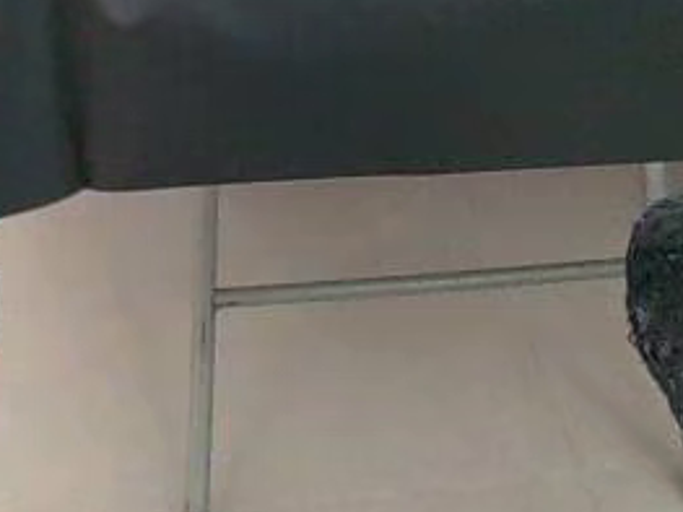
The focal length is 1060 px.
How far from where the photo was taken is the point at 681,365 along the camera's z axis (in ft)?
0.319

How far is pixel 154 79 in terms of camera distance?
31.7cm

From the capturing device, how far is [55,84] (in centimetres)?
31.2

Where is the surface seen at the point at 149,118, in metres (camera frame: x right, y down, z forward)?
(-0.060, -0.043, 0.323)

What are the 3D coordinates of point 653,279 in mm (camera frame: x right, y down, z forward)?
(28, 2, 101)

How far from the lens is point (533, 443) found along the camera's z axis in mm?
958

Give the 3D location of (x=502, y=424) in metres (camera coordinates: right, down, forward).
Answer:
(0.140, 0.146, 0.968)

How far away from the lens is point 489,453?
3.112 ft

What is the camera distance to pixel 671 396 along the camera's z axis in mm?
101

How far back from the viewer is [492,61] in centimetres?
33.4

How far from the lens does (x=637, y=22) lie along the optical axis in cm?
33.7

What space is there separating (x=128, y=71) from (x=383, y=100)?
80 mm

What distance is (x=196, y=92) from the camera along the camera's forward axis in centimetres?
32.1
